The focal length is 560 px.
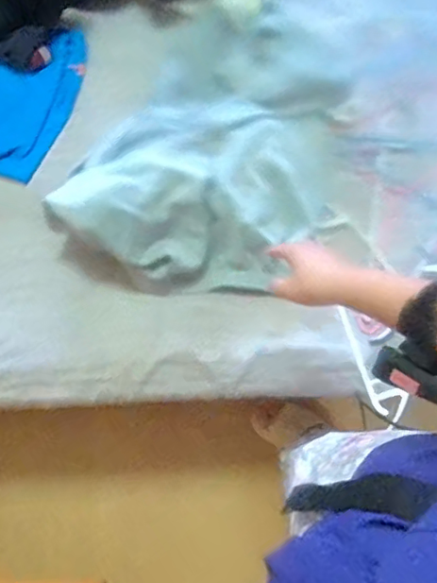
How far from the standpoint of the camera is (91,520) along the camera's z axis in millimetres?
1092

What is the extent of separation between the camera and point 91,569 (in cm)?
104.3

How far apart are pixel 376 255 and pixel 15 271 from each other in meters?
0.59

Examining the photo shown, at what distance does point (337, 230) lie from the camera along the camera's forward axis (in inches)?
36.29

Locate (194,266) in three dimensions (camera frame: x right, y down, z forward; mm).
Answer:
(-38, -39, 884)

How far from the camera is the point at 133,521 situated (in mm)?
1110

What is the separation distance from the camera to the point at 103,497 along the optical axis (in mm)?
1115

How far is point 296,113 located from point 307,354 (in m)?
0.41

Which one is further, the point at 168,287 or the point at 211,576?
the point at 211,576

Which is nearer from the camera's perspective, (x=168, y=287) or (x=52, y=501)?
(x=168, y=287)

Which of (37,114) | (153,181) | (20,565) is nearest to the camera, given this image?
(153,181)

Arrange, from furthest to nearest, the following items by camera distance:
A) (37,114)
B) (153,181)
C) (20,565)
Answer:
(20,565) → (37,114) → (153,181)

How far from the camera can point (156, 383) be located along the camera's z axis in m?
0.87

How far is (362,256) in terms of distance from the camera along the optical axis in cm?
91.1

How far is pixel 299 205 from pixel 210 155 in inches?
6.63

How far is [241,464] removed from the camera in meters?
1.18

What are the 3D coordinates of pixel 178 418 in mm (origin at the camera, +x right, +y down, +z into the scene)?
(-86, 273, 1204)

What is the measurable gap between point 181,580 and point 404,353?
81.2cm

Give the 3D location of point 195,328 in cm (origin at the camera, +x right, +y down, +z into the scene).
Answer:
(-3.6, 5.8, 88.1)

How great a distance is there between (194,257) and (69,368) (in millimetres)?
265

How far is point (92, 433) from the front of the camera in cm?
116.0

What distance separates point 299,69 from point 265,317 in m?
0.44

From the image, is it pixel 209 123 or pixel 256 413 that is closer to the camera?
pixel 209 123
